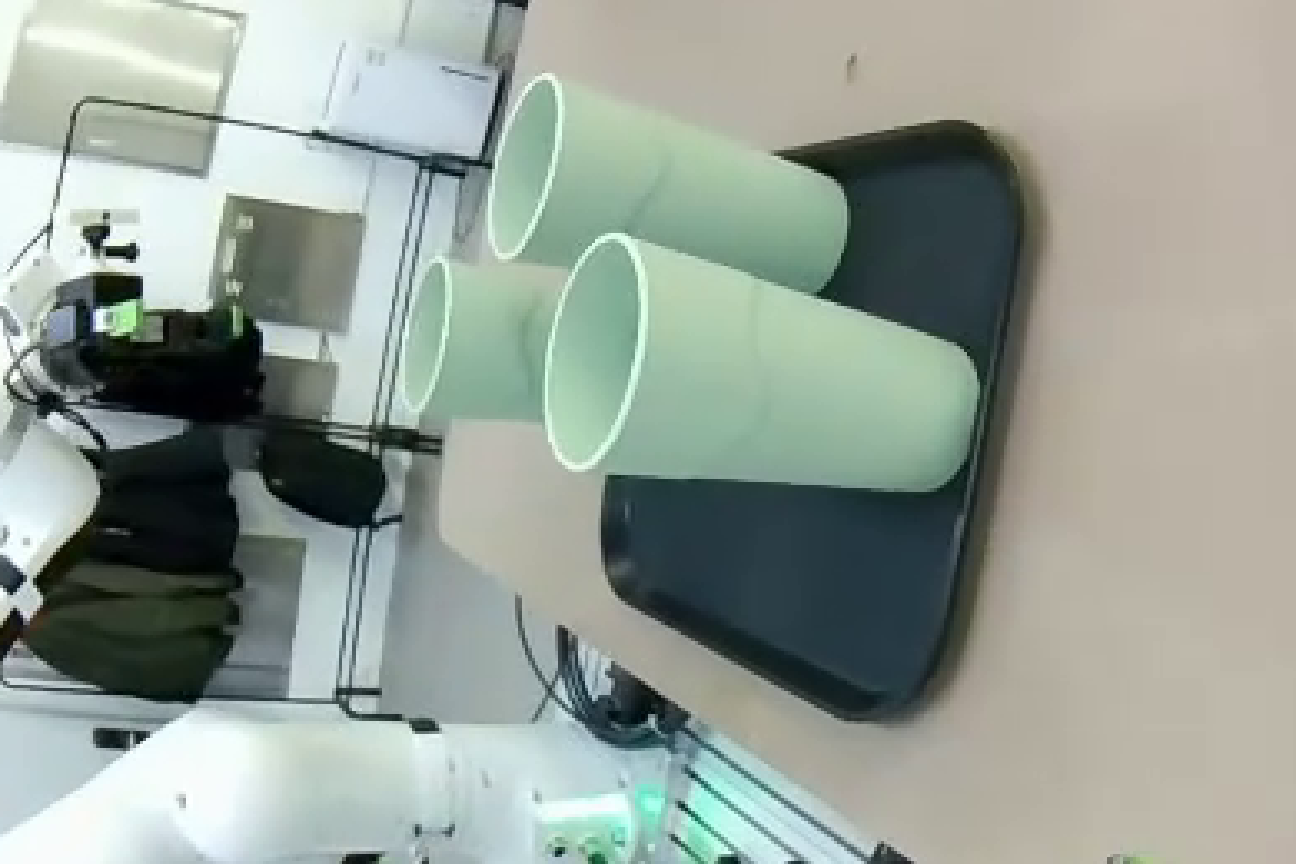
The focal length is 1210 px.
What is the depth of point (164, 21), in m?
3.625
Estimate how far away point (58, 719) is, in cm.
386.2
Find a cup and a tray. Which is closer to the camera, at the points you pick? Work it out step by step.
Cup: pixel (589, 167), depth ≈ 49.5 cm
Tray: pixel (825, 593), depth ≈ 56.2 cm
Depths: 49.5 < 56.2
Answer: cup
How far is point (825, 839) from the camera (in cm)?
78.9
